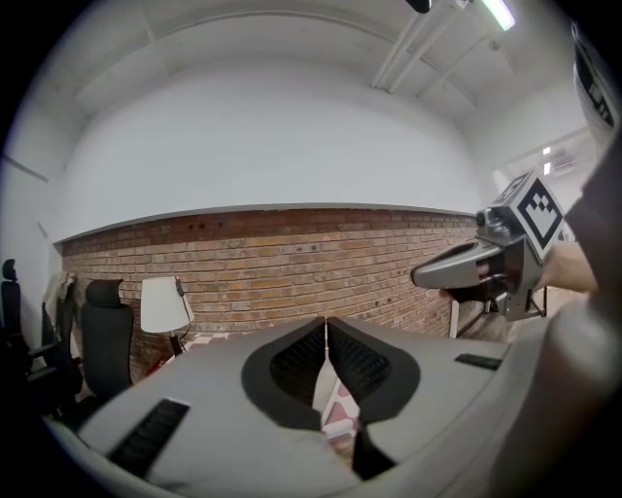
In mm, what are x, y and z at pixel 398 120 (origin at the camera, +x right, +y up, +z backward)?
(698, 1075, -914)

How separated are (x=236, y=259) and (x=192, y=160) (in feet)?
1.934

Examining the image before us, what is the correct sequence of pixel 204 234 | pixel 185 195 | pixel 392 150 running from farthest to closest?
pixel 392 150 → pixel 204 234 → pixel 185 195

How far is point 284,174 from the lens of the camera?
2.216ft

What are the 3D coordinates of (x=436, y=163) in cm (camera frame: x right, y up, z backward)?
(106.6, 73.4, -98.0)

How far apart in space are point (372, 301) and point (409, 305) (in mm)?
358

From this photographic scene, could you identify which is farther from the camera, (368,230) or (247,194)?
(368,230)

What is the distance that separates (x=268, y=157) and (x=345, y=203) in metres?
0.470

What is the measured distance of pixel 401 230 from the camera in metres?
0.980

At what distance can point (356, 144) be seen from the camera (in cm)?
78.7

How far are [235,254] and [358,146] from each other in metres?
0.959

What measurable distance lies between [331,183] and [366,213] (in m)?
0.332

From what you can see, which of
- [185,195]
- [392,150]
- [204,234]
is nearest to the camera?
[185,195]

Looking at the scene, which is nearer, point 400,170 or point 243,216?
point 243,216

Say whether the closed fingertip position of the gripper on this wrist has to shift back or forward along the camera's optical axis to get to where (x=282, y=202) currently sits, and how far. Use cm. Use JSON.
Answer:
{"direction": "forward", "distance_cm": 55.6}

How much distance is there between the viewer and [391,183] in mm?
828

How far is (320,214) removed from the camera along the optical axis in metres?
0.845

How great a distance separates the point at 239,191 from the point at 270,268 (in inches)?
16.65

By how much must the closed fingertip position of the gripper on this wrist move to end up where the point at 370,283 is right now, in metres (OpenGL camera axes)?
(0.335, -0.184, -0.775)

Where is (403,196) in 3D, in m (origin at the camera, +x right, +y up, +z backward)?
(0.566, 0.322, -0.847)

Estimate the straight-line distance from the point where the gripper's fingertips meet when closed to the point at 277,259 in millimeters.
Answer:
697

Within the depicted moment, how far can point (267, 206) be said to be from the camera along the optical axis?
0.688m

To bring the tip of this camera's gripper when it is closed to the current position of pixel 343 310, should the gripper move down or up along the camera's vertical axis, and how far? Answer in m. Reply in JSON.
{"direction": "down", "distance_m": 0.334}

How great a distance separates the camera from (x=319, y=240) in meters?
0.833

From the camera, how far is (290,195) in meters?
0.677

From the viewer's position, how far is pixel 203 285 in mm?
664
